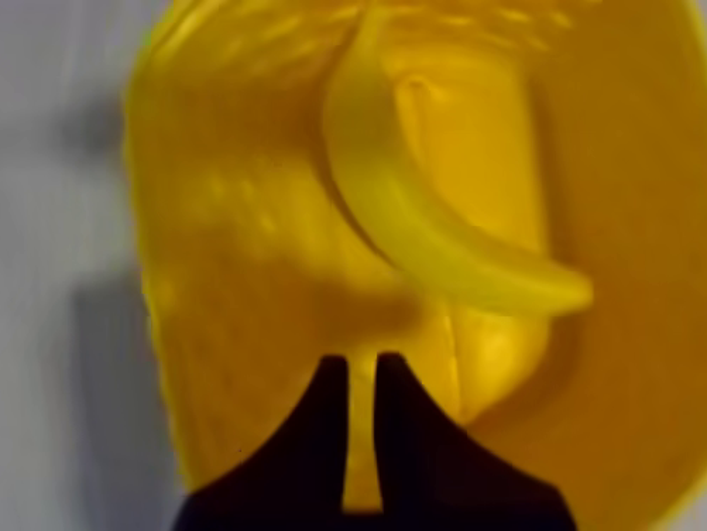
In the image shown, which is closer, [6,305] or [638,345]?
[638,345]

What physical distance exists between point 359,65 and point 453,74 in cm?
4.5

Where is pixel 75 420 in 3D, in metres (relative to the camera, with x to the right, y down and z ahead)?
(-0.164, 0.091, 0.282)

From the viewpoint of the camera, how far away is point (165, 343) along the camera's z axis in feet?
0.550

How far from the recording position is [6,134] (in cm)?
27.9

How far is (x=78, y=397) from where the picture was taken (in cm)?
28.1

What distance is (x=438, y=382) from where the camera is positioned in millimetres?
245

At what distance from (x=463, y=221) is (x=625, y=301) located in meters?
0.082

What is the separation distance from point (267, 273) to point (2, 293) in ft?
0.616

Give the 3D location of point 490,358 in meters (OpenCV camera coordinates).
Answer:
(0.064, 0.043, 0.246)

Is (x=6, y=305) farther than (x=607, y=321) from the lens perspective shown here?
Yes

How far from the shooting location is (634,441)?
0.178m

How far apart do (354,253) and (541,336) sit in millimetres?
96

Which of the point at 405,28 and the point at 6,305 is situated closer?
the point at 405,28

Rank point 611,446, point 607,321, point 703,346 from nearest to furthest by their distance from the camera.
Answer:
point 703,346 < point 611,446 < point 607,321

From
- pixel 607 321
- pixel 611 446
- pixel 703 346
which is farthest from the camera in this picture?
pixel 607 321

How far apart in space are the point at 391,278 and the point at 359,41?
0.109 m

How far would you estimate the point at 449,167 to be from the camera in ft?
0.808

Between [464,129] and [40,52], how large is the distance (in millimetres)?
252

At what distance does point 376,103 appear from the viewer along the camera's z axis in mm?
237

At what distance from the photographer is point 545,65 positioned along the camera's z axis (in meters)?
0.220

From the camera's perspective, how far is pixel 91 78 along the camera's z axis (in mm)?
271

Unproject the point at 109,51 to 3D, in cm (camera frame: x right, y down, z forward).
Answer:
(-13.8, -12.1, 26.9)
